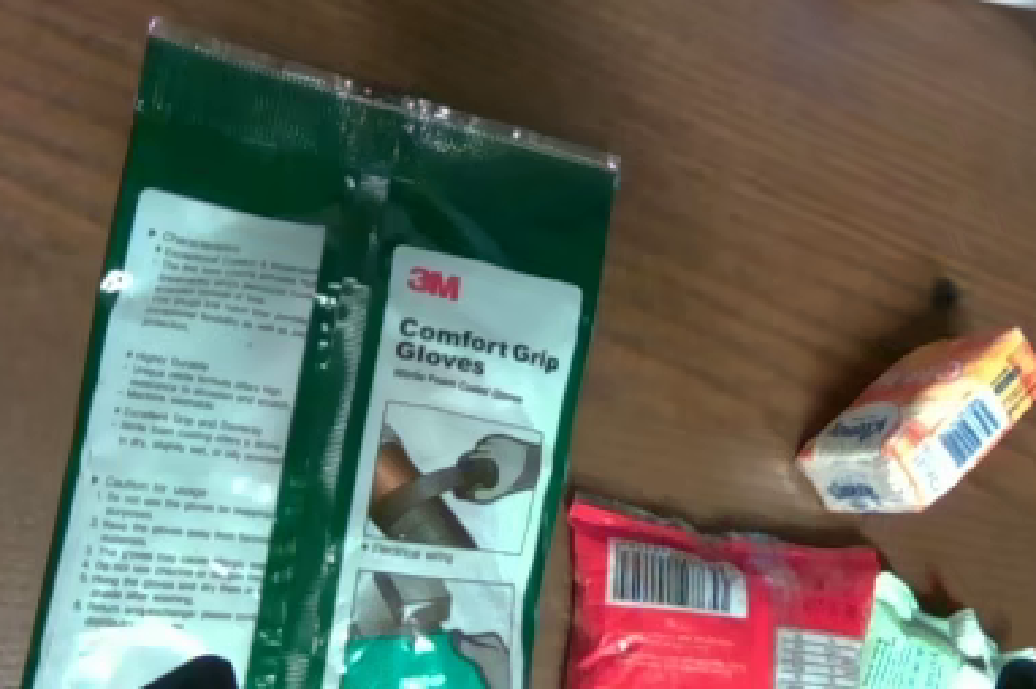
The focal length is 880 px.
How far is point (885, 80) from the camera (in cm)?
35.0
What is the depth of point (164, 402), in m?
0.236
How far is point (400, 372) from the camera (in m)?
0.255
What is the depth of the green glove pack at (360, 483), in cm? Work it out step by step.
Physical span ~ 13.4 cm
Opposite edges: (77, 429), (553, 521)
Span in pixels = sqrt((553 - 77)**2 + (521 - 429)**2) = 485 px
Distance = focal length * physical span / span in pixels = 880 * 13.4 / 485 = 24.3 cm
